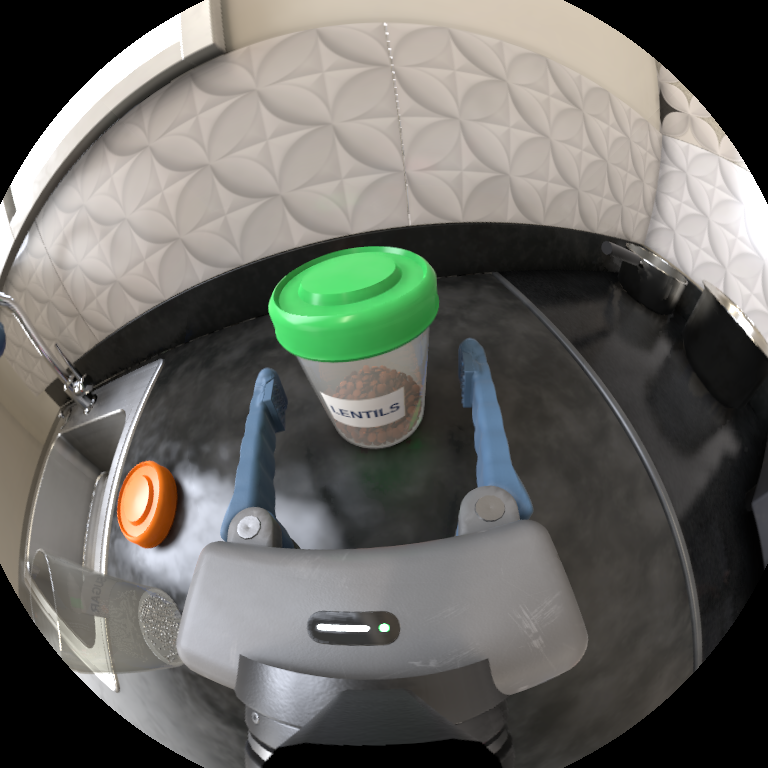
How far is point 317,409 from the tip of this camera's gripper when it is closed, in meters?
0.070

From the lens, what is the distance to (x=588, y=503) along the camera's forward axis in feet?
0.430

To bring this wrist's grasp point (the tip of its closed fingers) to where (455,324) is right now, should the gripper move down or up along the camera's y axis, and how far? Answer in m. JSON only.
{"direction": "up", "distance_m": 0.059}

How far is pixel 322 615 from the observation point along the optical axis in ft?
0.119

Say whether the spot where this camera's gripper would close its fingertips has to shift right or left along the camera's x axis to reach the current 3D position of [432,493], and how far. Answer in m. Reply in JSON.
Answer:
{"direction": "right", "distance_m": 0.044}

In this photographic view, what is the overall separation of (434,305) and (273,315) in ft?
0.250

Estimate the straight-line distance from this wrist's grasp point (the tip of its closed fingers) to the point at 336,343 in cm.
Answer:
7.7

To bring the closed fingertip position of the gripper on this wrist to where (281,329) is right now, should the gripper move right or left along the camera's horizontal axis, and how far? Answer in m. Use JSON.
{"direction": "left", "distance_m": 0.035}

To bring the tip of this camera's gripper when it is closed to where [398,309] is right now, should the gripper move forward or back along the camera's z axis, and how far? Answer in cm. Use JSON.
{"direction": "back", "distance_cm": 7.9}

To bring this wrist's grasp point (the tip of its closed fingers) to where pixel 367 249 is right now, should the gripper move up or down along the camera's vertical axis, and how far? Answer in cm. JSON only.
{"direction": "up", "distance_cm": 7.7}

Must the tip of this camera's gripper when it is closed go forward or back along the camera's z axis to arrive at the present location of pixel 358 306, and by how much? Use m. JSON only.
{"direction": "back", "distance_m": 0.074}

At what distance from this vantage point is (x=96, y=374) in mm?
305

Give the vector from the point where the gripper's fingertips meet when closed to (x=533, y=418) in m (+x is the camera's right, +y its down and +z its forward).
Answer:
(0.135, 0.037, 0.010)

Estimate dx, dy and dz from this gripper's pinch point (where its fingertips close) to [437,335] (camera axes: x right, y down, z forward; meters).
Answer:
(0.068, -0.043, 0.089)

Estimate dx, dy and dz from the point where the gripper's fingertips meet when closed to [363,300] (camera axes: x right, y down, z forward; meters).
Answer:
(0.002, -0.027, -0.071)

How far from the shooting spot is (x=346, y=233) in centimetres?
28.3

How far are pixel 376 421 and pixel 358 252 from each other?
107mm

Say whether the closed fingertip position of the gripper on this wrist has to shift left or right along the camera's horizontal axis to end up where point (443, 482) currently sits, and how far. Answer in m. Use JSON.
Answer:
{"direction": "right", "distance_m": 0.052}

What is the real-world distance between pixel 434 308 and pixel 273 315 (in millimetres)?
76

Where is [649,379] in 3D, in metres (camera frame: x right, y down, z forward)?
(0.319, -0.005, 0.187)
